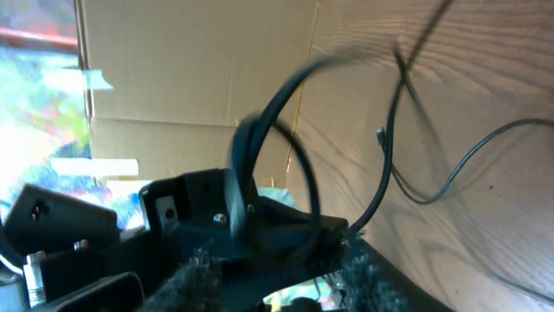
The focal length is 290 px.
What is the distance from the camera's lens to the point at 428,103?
1.335 feet

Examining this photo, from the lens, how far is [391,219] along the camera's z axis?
472 mm

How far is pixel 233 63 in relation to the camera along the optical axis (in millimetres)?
804

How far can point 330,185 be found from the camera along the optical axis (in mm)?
679

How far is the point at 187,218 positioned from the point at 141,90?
72.6cm

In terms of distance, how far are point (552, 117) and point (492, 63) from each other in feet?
0.29

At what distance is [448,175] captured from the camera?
372 millimetres

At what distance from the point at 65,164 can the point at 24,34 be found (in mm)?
347

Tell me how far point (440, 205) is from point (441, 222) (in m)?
0.02

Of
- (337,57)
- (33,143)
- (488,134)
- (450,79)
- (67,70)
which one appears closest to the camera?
(488,134)

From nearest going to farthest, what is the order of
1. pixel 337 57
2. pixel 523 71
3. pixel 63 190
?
1. pixel 523 71
2. pixel 337 57
3. pixel 63 190

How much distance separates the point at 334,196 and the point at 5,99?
857mm

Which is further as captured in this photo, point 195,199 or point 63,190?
point 63,190

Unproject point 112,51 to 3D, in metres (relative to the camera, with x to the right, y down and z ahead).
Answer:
(-0.419, -0.266, 0.724)

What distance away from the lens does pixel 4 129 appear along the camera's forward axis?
745 millimetres

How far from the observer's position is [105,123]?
79.5 cm

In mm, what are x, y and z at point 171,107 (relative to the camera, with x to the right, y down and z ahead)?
(-299, -137, 816)

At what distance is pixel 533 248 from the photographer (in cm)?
27.7

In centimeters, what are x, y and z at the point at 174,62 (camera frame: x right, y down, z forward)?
(-27.5, -25.1, 76.8)

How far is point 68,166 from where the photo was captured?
0.82 m

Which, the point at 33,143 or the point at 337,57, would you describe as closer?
the point at 337,57

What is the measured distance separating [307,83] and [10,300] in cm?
80.4
